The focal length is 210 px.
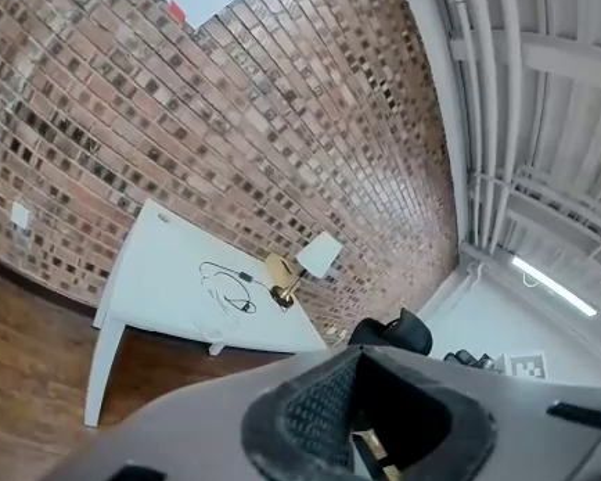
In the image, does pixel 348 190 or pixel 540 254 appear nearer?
pixel 348 190

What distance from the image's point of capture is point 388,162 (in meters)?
1.266

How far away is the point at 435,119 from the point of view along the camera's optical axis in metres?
1.219

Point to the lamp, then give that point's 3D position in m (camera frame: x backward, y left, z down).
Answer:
[317,257], at (-0.920, -0.074, 0.073)

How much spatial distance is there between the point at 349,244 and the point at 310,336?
0.818m

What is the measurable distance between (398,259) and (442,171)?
0.987 m

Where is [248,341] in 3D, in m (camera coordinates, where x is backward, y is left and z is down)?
(-0.607, 0.166, 0.299)

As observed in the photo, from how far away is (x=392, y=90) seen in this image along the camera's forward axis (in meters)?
0.989

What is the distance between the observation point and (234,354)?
1473mm

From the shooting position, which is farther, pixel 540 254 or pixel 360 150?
pixel 540 254

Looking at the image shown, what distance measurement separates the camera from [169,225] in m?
0.808

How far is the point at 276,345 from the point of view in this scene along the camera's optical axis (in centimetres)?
67.9

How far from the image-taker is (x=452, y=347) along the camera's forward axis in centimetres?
254.2

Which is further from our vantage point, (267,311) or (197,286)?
(267,311)

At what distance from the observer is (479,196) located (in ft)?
5.594

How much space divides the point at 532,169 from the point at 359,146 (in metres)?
1.781

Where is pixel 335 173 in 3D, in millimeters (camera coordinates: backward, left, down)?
(-1153, -190, -380)

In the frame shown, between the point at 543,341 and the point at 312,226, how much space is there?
383.0cm
